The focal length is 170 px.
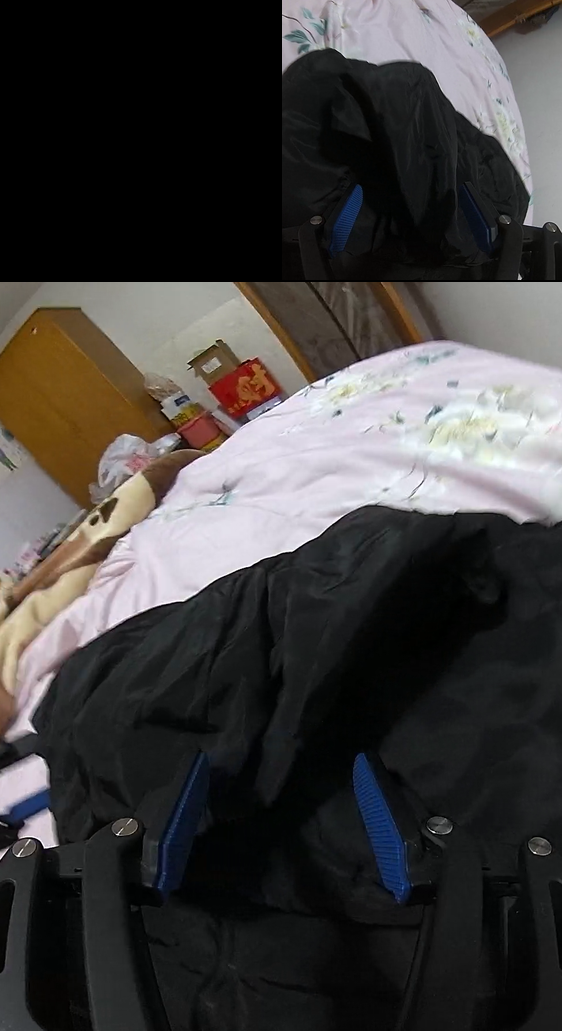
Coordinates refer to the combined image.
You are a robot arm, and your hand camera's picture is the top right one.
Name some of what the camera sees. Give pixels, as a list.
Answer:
- large black garment [369,139]

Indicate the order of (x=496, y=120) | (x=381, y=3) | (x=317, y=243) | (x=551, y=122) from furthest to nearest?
(x=551, y=122) → (x=496, y=120) → (x=381, y=3) → (x=317, y=243)

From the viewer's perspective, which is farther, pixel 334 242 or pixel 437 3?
pixel 437 3

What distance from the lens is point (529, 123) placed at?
4.269ft

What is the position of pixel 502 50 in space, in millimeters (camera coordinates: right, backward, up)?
(1069, -1875, 1148)

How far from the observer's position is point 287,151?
10.8 centimetres

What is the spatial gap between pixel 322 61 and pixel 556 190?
4.538 feet

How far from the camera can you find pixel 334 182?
134 millimetres

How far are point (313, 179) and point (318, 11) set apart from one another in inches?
10.39

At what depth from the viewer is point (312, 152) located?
0.410ft

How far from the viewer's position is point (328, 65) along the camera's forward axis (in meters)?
0.130

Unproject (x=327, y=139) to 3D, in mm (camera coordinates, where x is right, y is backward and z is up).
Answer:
(-81, -135, 0)

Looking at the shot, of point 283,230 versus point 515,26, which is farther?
point 515,26

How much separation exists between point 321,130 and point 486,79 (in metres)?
0.567

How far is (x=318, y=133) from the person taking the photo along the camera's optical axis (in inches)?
5.15

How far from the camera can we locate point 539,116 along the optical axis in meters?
1.237

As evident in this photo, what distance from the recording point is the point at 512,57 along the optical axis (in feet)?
5.614

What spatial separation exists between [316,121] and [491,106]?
0.462 meters
